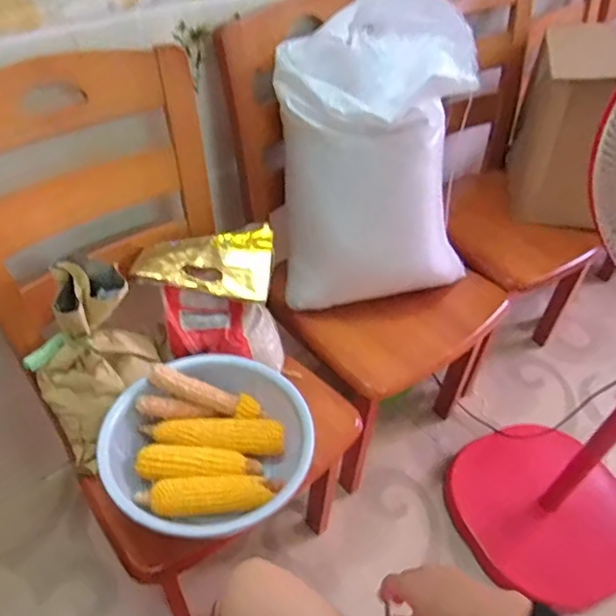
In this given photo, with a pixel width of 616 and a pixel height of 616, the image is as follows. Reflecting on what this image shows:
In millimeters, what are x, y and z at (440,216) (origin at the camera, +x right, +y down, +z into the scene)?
(249, -169, 1045)

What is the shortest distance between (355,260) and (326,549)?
0.619 m

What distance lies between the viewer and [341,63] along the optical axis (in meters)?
0.917

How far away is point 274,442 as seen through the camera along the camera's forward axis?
2.570 feet

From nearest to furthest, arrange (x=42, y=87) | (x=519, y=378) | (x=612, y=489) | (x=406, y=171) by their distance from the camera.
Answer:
(x=42, y=87)
(x=406, y=171)
(x=612, y=489)
(x=519, y=378)

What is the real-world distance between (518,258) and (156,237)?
83.1cm

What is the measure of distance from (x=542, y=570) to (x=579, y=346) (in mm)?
711

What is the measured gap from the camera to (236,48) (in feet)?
2.935

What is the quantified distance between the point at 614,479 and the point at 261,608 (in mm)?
1046

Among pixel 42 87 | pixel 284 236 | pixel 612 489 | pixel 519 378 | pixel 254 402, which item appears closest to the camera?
pixel 42 87

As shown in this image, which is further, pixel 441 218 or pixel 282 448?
pixel 441 218

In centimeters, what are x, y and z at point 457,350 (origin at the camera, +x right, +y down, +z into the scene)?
(28.1, 8.2, 102.8)

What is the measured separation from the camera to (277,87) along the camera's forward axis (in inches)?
37.72

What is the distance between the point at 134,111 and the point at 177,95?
0.068 meters

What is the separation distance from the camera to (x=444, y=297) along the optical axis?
1.070m

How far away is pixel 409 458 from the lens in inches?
50.69

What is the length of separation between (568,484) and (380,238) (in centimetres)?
73.4

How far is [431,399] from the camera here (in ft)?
4.639

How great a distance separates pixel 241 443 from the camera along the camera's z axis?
30.77 inches

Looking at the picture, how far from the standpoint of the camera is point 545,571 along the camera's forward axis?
1103 mm

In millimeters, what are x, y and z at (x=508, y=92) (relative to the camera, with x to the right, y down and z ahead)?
(492, -525, 1391)

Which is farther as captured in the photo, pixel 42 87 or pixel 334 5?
pixel 334 5

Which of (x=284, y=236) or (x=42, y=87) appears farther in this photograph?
(x=284, y=236)
